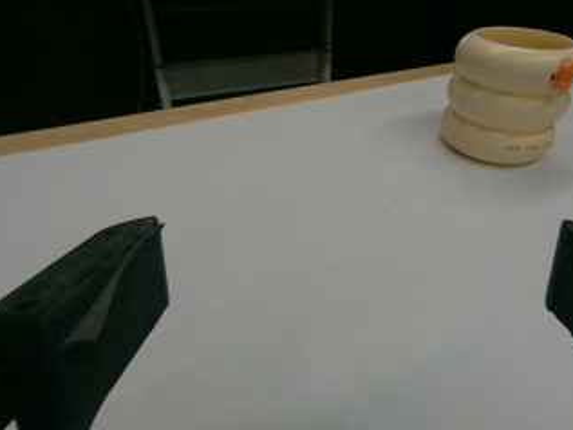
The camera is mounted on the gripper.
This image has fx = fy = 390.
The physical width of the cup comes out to 4 inches.
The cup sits 12 inches from the camera.
